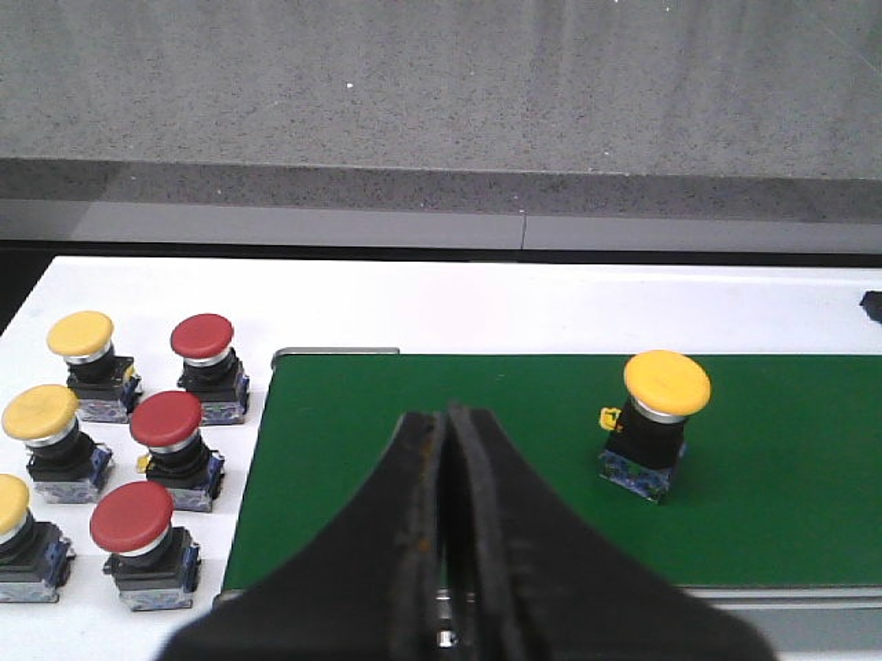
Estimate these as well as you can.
Tell me if the yellow button at <666, 379> would slide into a 0.95 inches opening without touching the sides. -> no
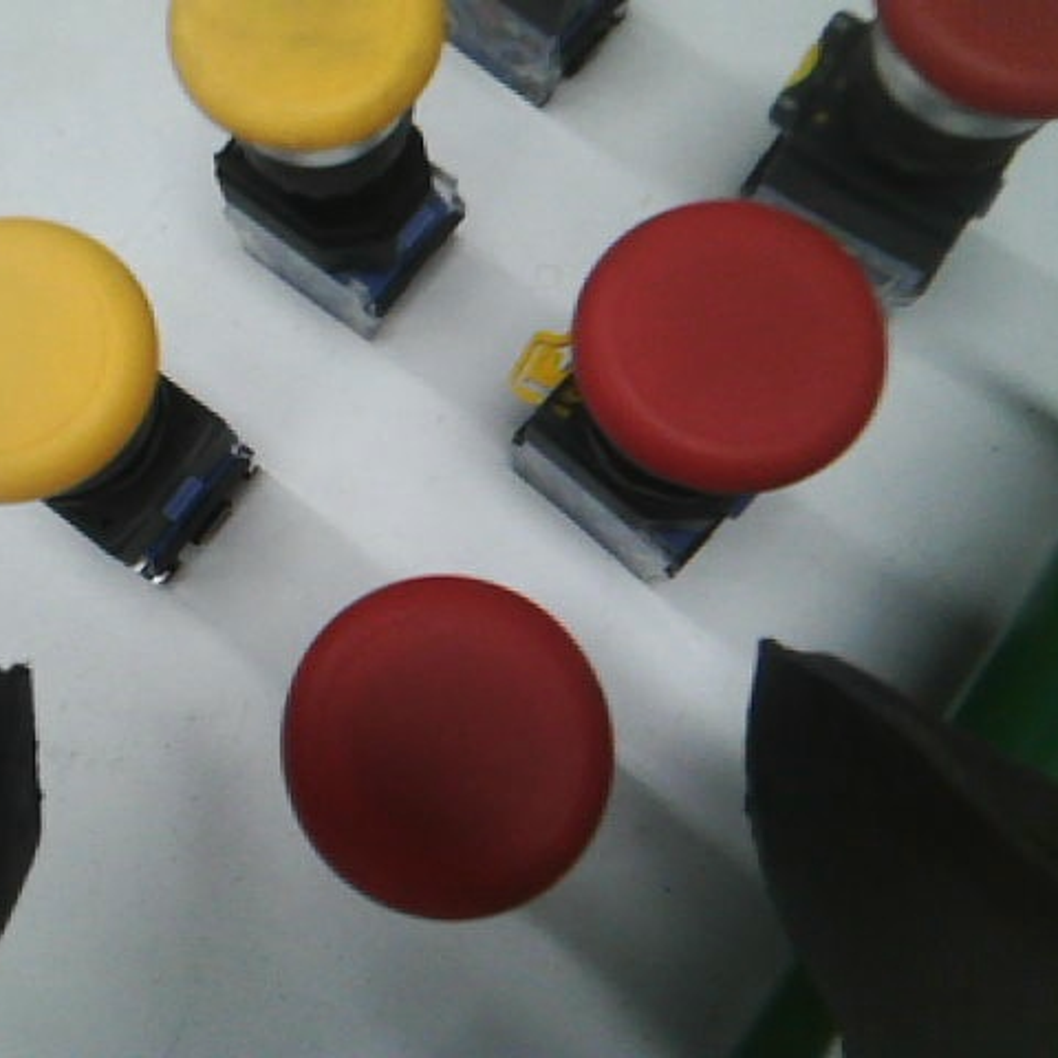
Tell me if the red button at <448, 737> would slide into a 2 inches opening without touching the sides. -> yes
